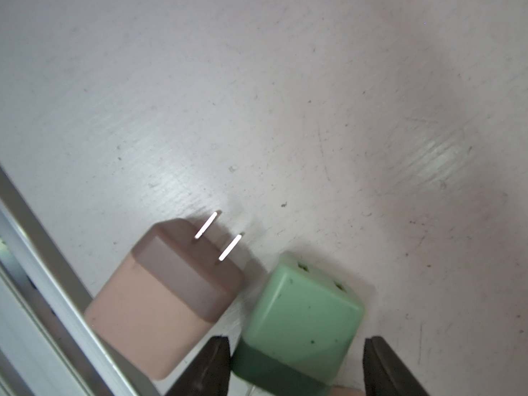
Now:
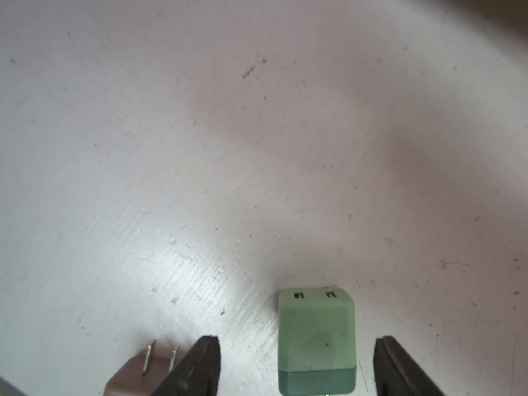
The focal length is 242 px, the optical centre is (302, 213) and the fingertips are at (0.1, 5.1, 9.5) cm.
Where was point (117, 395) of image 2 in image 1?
[160, 244]
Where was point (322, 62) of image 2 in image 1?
out of view
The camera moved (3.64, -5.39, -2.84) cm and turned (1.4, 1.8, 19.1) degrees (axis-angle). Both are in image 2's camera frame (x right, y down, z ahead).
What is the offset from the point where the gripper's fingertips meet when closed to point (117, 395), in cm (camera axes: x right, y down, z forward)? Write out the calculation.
In image 1: (160, 244)
Lens distortion: small, but non-square pixels can throw off triangulation
Depth ~ 11.6 cm
Right of the camera ~ -8.9 cm
Down from the camera ~ 8.2 cm
From the fingertips = (right, down, depth) - fingertips = (-8.9, 8.2, 11.6) - (0.1, 5.1, 9.5) = (-9.0, 3.1, 2.1) cm
Between the fingers? no
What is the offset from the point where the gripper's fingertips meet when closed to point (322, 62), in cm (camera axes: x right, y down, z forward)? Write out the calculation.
In image 1: out of view, so can't triangulate
Depth ~ 14.6 cm
Right of the camera ~ 1.2 cm
Down from the camera ~ -8.6 cm
From the fingertips = (right, down, depth) - fingertips = (1.2, -8.6, 14.6) - (0.1, 5.1, 9.5) = (1.1, -13.7, 5.1) cm
Between the fingers? no
